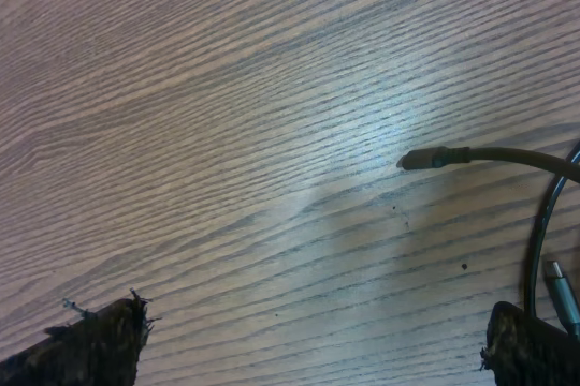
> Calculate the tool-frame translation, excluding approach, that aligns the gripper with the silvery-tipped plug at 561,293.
The gripper should go 11.3cm right and 4.0cm down.
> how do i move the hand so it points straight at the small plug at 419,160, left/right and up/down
The offset is 5.1cm right and 1.1cm up.
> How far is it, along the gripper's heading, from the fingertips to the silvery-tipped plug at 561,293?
Close to 5.7cm.
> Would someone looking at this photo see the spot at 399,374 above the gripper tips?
No.
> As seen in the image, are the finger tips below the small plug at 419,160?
Yes.
